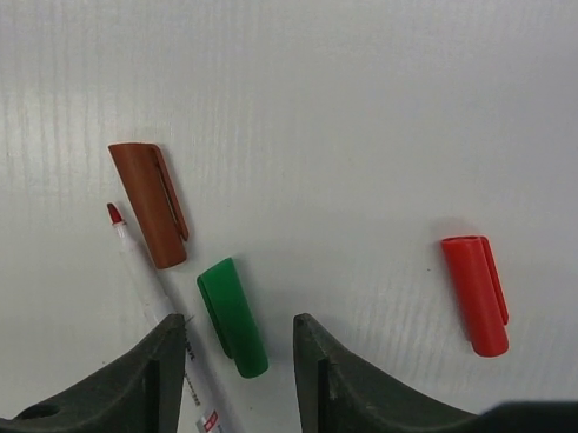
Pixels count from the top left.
Q1. Which way should the red cap at pixel [467, 255] slide to get farther from the centre of the photo, right or left?
A1. right

Q2. Turning the photo upside down by flipping it top to bottom, on which side would the red cap at pixel [467, 255] appear, right or left?
A2. right

